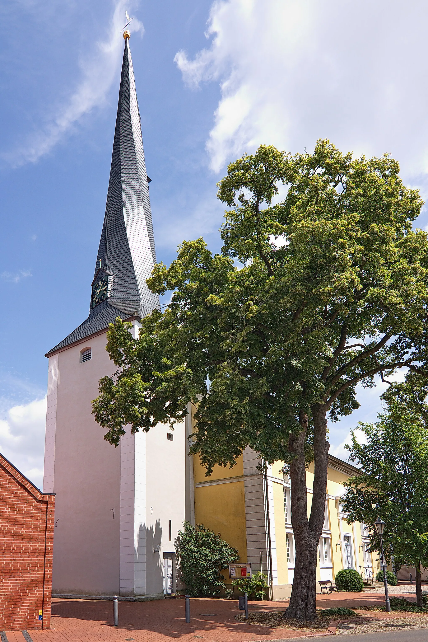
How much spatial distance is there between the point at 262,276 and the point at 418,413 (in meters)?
8.60

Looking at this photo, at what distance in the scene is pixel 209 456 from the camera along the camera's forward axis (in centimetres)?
1620

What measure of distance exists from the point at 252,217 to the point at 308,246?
12.6 feet

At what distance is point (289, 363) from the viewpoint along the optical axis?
1586cm

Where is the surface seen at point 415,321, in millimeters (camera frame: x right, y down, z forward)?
(6065, 0, 15102)

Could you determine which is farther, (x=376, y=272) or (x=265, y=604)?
(x=265, y=604)

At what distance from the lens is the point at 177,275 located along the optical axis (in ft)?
56.3

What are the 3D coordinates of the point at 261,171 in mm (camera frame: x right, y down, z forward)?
(1682, -5348, 17875)

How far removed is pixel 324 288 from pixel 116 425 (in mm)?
7867

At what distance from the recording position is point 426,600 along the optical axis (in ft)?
69.3

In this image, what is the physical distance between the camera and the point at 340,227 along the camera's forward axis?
14445 millimetres

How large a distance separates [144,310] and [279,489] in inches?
442

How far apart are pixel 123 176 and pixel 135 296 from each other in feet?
31.9

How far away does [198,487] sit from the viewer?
25828 millimetres

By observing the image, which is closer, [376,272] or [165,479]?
[376,272]

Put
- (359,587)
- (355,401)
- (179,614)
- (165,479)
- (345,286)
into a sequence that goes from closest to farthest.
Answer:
(345,286) → (179,614) → (355,401) → (165,479) → (359,587)

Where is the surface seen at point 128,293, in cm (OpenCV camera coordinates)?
(-467, -153, 2739)

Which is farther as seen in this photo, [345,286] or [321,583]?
[321,583]

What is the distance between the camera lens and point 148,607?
61.4 feet

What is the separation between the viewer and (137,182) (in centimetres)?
3231

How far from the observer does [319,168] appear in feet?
58.3

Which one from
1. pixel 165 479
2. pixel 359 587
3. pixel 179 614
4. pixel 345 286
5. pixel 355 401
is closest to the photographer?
pixel 345 286

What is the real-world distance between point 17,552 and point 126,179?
24197 mm
